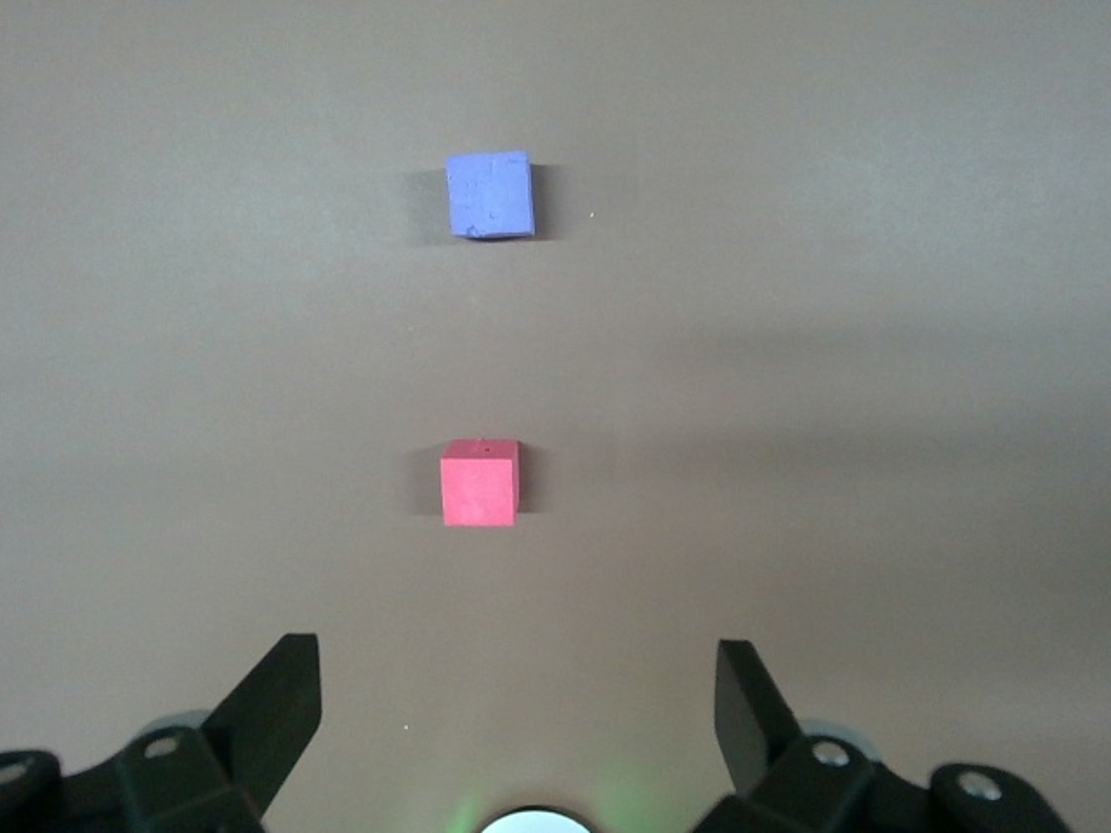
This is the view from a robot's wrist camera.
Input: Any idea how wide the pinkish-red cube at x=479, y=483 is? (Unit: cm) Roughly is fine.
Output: Looks like 6 cm.
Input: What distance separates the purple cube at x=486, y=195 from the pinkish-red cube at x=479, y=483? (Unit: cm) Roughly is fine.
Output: My estimate is 23 cm.
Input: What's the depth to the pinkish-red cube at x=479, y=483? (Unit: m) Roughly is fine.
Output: Roughly 0.56 m.
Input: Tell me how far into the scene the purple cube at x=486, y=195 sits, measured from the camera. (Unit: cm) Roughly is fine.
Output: Estimated at 51 cm.
